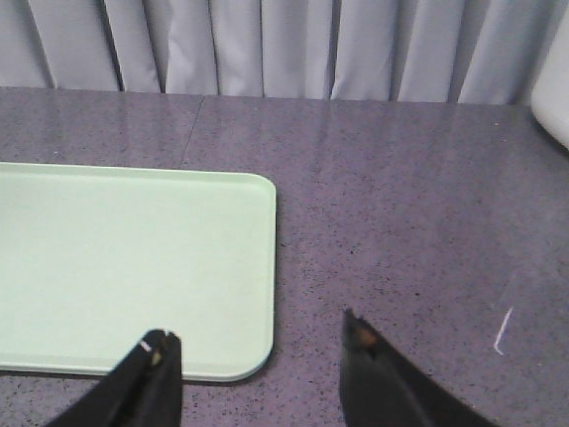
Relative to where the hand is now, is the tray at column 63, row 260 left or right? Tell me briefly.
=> Left, judging by the image.
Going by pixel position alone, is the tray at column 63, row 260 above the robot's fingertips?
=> Yes.
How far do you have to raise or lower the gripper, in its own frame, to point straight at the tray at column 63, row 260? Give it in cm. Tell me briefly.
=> It's 10.8 cm down.
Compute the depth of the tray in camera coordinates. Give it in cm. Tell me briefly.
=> About 43.1 cm from the camera.
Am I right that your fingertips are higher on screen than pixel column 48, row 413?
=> Yes.
